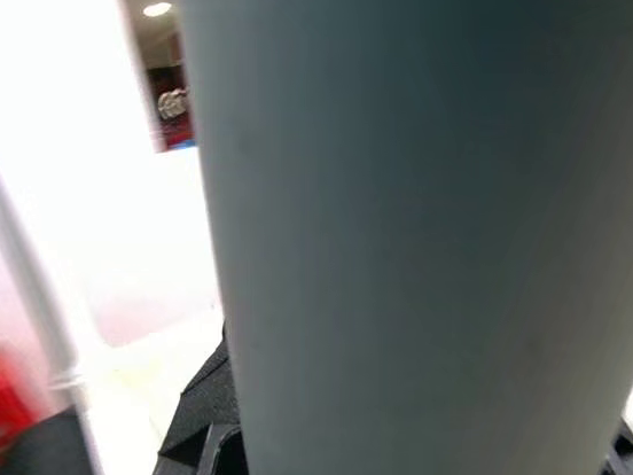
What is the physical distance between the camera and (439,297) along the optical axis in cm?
4.4

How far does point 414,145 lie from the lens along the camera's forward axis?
0.039 metres

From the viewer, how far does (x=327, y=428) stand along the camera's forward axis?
0.054m

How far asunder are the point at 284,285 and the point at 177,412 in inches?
1.46

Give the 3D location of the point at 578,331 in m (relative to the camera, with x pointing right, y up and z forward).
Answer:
(0.027, -0.009, 0.046)

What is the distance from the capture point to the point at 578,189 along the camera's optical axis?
40 mm

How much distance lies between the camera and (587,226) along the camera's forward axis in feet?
0.135

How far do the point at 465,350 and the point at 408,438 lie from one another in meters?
0.014

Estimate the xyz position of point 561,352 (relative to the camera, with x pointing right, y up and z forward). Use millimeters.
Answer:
(25, -12, 47)

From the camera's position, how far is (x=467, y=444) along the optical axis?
5.2 centimetres

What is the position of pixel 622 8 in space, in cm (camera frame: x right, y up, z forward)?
(2.3, 1.7, 3.4)

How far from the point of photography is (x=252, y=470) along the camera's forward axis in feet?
0.214

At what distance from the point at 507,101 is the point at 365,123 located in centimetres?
1.2

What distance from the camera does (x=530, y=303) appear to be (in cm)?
4.4

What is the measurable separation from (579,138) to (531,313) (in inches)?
0.67

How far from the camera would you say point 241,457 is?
6.6 cm

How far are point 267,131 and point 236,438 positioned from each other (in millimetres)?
44
